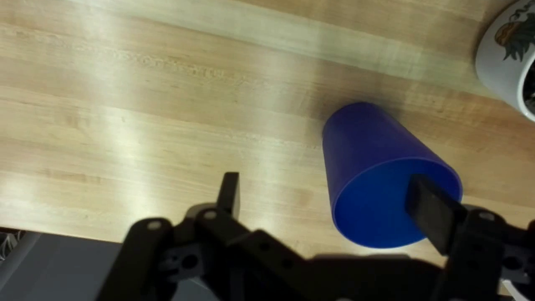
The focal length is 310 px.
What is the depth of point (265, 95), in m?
0.258
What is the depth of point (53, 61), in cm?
23.9
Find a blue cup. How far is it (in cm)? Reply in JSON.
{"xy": [361, 138], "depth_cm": 20.8}
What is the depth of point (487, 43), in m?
0.223
